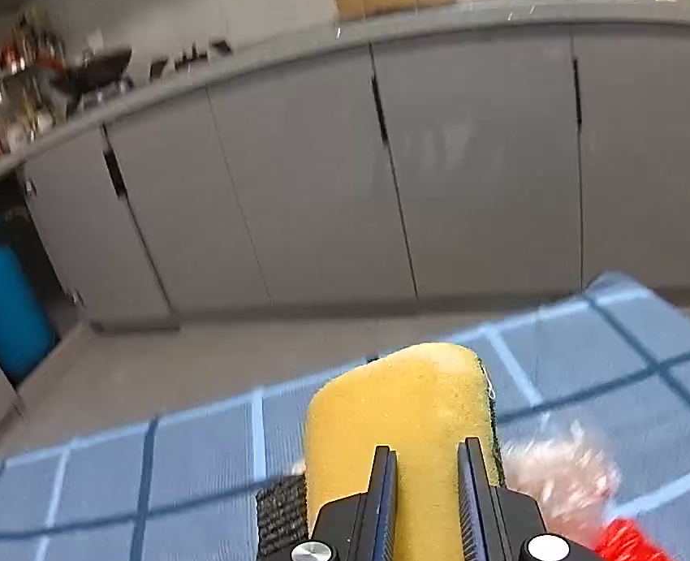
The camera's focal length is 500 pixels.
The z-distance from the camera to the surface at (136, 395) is 1.38 meters.
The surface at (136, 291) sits 1.59 meters from the camera.
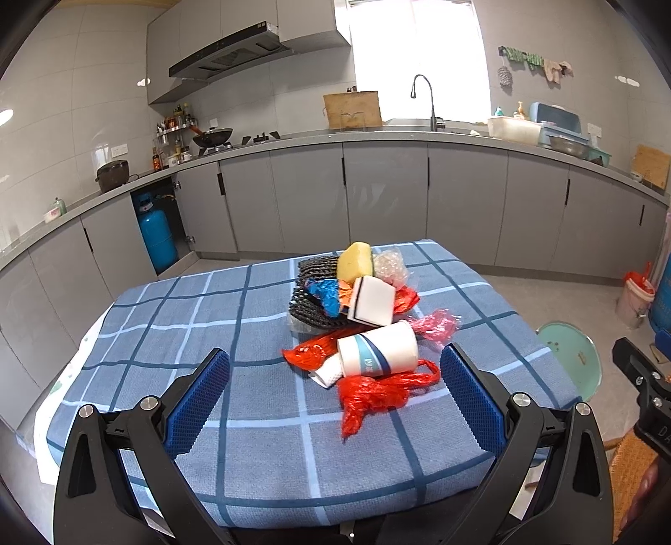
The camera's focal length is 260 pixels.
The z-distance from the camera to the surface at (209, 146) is 1.58 meters.
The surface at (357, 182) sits 1.28 meters from the camera.
